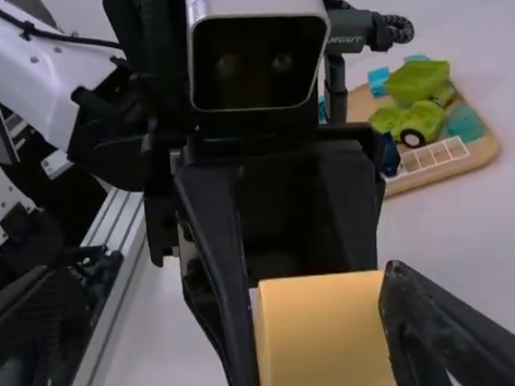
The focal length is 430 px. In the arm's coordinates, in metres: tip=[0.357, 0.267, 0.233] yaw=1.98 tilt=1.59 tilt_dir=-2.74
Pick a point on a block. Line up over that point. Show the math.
Block: pixel (324, 335)
Where the gripper would land: (253, 334)
Error right in the picture ≈ 0.016 m
Error up in the picture ≈ -0.004 m
Picture right, in the arm's axes = (cos(yaw), sin(yaw)) = (cos(1.98), sin(1.98)) = (-0.398, 0.917)
Picture up, in the arm's axes = (-sin(yaw), cos(yaw)) = (-0.917, -0.398)
Move = error right × picture right + error up × picture up = 0.016 × (-0.398, 0.917) + (-0.004) × (-0.917, -0.398) = (-0.003, 0.016) m
Goal = tip + move = (0.357, 0.267) + (-0.003, 0.016) = (0.354, 0.283) m
Distance to move = √((-0.003)² + 0.016²) = 0.016 m
Lined up already (within 0.02 m)? 0.016 < 0.02, so yes
